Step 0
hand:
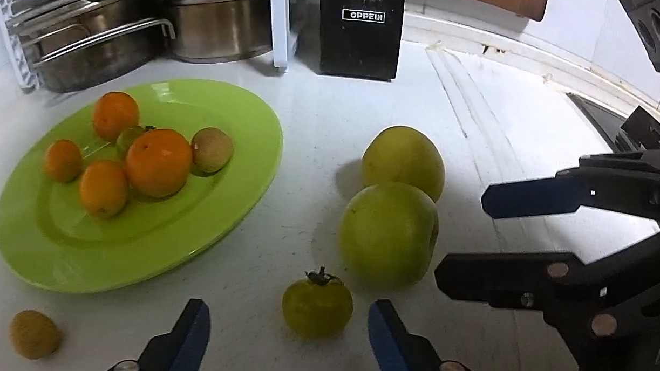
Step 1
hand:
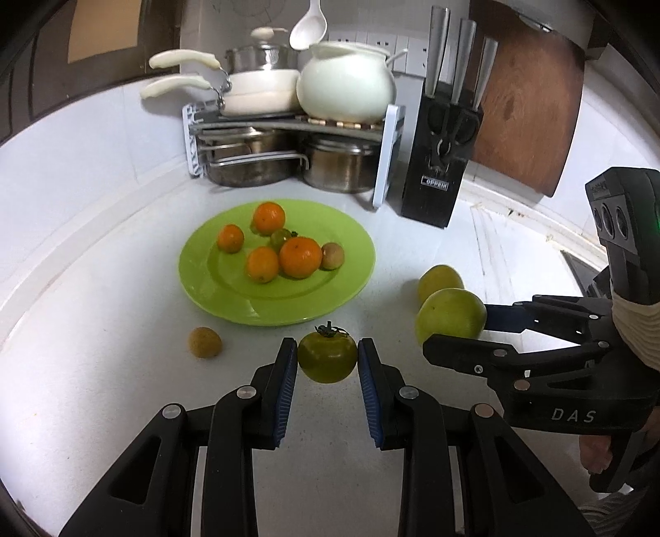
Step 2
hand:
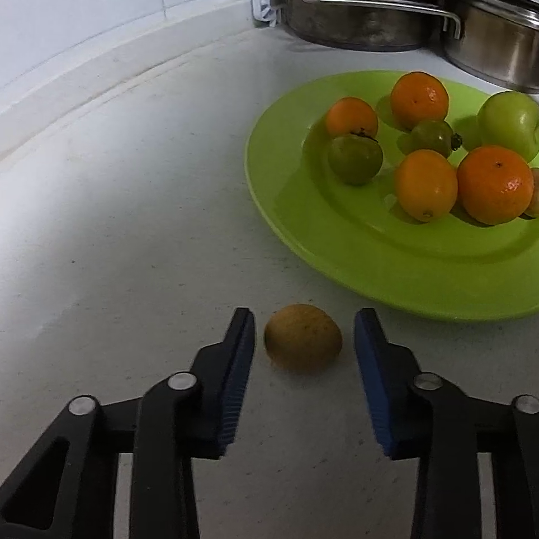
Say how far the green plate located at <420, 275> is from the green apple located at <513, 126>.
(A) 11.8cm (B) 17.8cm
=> (A) 11.8cm
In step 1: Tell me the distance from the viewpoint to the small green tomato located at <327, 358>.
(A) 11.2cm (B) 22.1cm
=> (A) 11.2cm
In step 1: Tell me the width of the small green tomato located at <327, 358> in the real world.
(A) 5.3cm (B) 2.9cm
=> (B) 2.9cm
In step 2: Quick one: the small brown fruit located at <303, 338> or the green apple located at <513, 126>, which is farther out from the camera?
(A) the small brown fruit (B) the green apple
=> (B) the green apple
